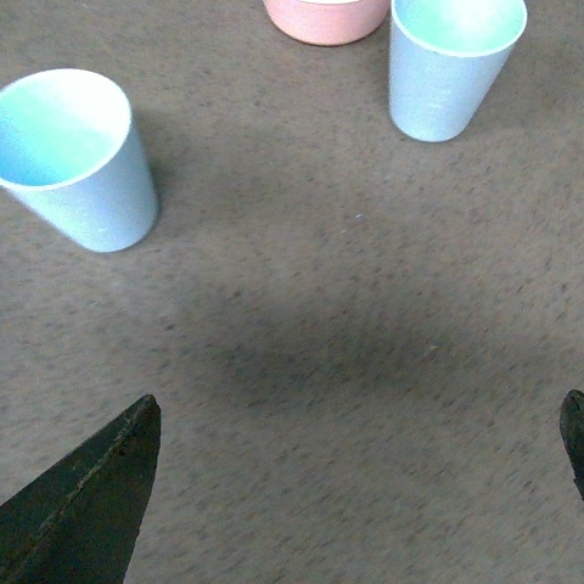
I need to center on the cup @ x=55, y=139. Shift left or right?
Confirmed: left.
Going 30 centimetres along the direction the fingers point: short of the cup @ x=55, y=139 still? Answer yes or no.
No.
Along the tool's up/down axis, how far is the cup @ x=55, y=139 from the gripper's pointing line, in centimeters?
1.2 centimetres up relative to the gripper axis.
